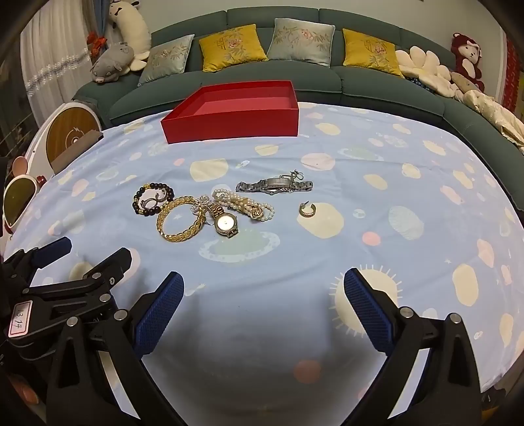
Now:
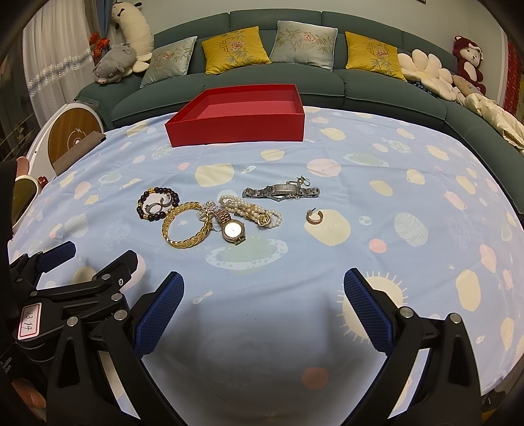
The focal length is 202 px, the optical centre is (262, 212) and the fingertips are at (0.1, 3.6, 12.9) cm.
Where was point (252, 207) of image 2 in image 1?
[245, 200]
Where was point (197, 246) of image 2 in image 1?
[190, 239]
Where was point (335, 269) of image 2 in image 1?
[327, 261]
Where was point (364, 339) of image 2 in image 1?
[357, 333]
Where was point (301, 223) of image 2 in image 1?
[293, 216]
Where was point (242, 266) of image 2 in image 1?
[234, 259]
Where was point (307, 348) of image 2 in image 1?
[299, 341]
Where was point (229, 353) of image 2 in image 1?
[219, 345]
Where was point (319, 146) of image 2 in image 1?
[313, 141]
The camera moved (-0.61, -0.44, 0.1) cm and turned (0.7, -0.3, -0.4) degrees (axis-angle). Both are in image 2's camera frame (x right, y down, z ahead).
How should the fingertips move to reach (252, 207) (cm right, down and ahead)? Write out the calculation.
In image 1: (245, 200)
Lens distortion: small
With the camera's turn undone = (245, 200) rotated by (-0.7, 0.3, 0.4) degrees = (246, 202)
Disparity in x = 246 - 252 = -6 px, too small to triangulate
Depth ≈ 20.2 cm
Right of the camera = (x - centre x) × depth / focal length = (252 - 262) × 20.2 / 202 = -1.0 cm
Down from the camera = (y - centre y) × depth / focal length = (207 - 212) × 20.2 / 202 = -0.5 cm
From the fingertips = (right, down, depth) - fingertips = (-1.0, -0.5, 20.2) - (0.1, 3.6, 12.9) = (-1.1, -4.1, 7.3) cm
Would closing now pinch that exact spot? no
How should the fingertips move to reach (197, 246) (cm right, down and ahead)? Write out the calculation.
In image 1: (190, 239)
Lens distortion: small
With the camera's turn undone = (190, 239) rotated by (-0.7, 0.3, 0.4) degrees = (191, 241)
Disparity in x = 191 - 197 = -6 px, too small to triangulate
Depth ≈ 18.7 cm
Right of the camera ≈ -6.3 cm
Down from the camera ≈ 3.3 cm
From the fingertips = (right, down, depth) - fingertips = (-6.3, 3.3, 18.7) - (0.1, 3.6, 12.9) = (-6.4, -0.3, 5.8) cm
Would closing now pinch that exact spot? no
